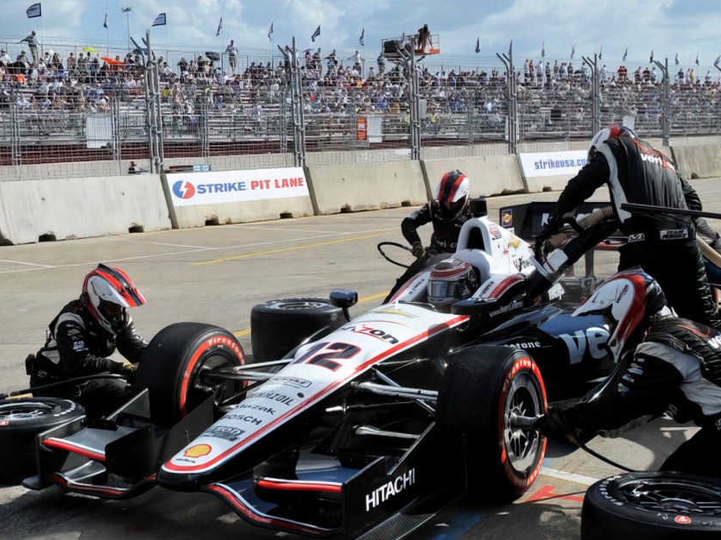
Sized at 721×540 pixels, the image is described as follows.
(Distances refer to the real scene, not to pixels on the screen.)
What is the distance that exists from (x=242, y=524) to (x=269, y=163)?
49.7 ft

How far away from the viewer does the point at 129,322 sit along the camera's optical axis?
20.1ft

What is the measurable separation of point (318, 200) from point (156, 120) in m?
3.56

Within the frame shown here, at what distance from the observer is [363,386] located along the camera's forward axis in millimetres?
4929

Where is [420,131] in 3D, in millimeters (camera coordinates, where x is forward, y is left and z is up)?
(21382, -1314, 3013)

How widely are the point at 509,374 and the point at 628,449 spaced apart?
137 cm

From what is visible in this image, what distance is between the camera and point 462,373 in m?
4.62

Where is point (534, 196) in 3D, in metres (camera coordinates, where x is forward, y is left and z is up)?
(22.48, -3.99, 1.69)

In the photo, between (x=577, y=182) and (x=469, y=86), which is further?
(x=469, y=86)

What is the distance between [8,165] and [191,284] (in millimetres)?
6265

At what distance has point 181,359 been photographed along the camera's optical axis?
5424mm

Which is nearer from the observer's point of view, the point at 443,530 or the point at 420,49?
the point at 443,530

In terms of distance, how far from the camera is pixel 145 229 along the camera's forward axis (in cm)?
1640

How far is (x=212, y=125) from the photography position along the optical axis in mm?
19195

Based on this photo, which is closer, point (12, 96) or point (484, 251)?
point (484, 251)

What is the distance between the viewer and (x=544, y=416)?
14.9ft

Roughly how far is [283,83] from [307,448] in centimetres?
1579

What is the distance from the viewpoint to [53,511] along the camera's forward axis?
15.7 ft

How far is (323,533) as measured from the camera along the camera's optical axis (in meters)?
4.00

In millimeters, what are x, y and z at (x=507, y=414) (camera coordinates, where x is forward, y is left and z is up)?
(4695, -704, -694)

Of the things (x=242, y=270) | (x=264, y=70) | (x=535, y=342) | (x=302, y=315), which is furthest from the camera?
(x=264, y=70)

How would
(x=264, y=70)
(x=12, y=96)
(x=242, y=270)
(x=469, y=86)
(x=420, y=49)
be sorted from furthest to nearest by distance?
1. (x=420, y=49)
2. (x=469, y=86)
3. (x=264, y=70)
4. (x=12, y=96)
5. (x=242, y=270)

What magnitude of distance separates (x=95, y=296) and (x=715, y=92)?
2860 centimetres
